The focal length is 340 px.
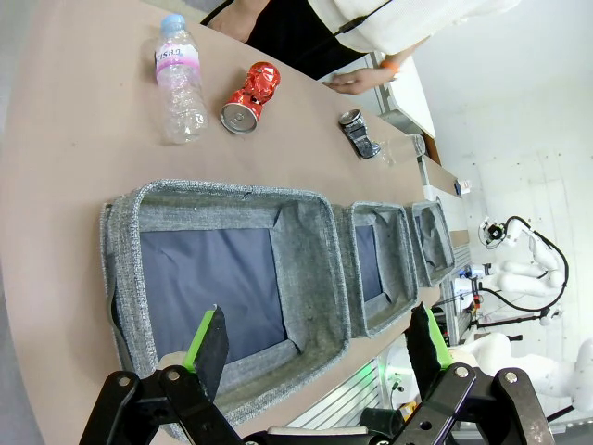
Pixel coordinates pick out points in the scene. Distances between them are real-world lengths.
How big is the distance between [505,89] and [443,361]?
3734 millimetres

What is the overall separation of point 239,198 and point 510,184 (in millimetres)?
3560

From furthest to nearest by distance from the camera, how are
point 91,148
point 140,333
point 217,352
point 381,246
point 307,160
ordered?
point 381,246 → point 307,160 → point 91,148 → point 140,333 → point 217,352

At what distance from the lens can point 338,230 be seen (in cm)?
51.1

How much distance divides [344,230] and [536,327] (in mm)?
3666

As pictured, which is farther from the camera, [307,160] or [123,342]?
[307,160]

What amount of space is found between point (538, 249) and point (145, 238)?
204.6cm

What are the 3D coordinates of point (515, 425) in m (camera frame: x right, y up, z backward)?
(0.062, -0.056, -0.069)

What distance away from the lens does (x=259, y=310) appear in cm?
43.1

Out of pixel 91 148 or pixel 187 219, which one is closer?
pixel 91 148

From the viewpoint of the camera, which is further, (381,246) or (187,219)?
(381,246)

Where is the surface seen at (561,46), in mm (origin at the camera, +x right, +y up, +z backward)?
(2323, 1600, -1963)

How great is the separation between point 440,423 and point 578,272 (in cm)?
386.8

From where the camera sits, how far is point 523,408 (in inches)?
2.81

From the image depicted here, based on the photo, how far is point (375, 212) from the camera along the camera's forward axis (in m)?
0.71

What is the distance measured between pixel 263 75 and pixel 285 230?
0.759ft

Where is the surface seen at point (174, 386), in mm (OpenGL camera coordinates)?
(-38, -49, -91)

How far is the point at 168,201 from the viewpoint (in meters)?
0.32

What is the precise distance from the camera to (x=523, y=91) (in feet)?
9.20

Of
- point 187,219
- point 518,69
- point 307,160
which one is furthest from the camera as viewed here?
point 518,69

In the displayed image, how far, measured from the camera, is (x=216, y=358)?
12.5 centimetres

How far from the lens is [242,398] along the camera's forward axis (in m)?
0.33

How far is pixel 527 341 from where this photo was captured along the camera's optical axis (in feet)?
9.76
